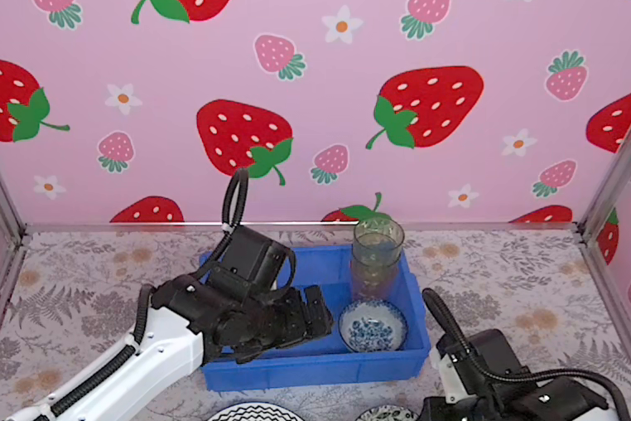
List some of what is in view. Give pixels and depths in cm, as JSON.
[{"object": "yellow transparent cup", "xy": [376, 269], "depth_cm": 100.9}]
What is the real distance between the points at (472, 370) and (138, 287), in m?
0.680
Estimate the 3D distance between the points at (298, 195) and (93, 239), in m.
0.425
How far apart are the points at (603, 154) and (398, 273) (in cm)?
47.8
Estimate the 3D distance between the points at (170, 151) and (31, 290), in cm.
37.2
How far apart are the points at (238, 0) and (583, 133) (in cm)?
67.6
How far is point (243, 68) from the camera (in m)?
1.019
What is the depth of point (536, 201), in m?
1.225
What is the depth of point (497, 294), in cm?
113.4
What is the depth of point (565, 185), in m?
1.205
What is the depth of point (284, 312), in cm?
74.4
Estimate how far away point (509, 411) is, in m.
0.618
